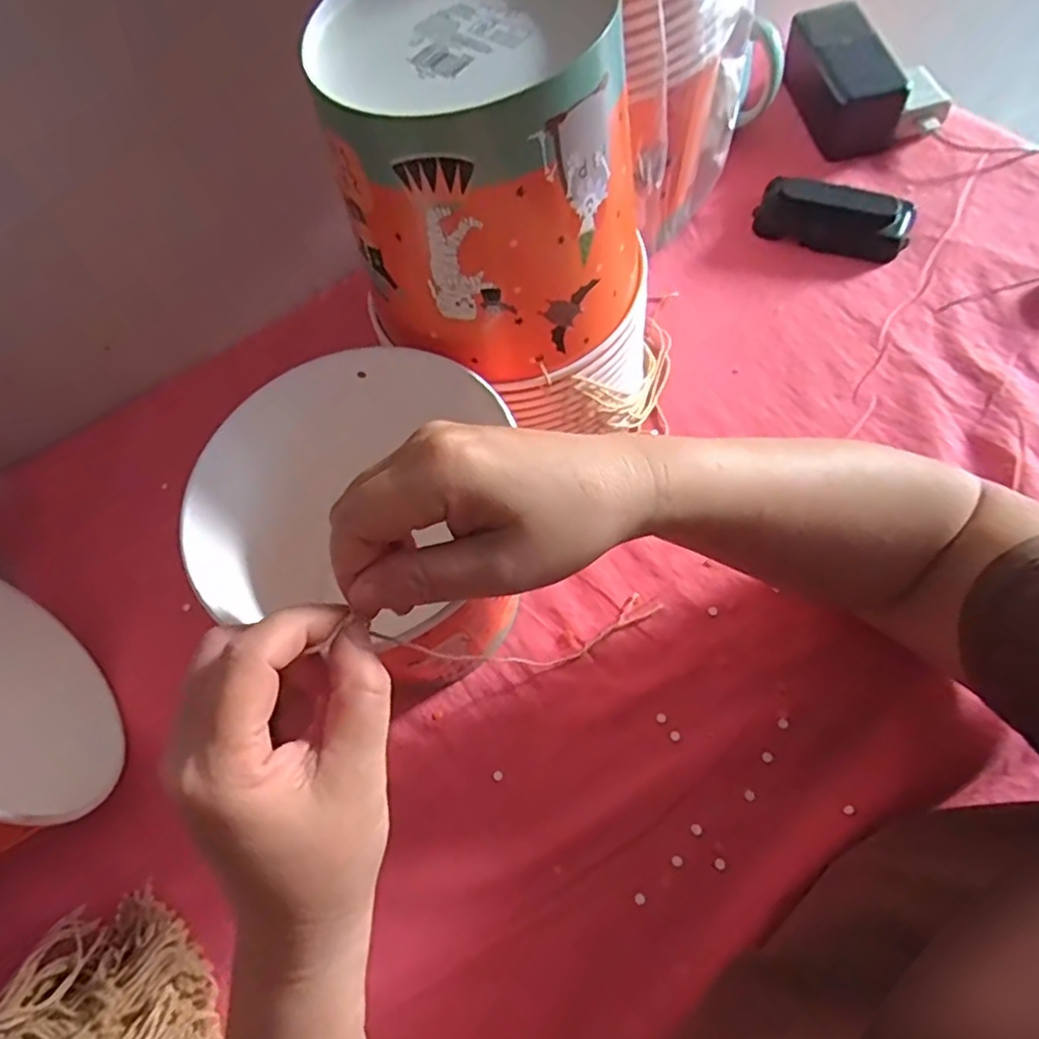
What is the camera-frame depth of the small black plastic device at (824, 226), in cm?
48.1
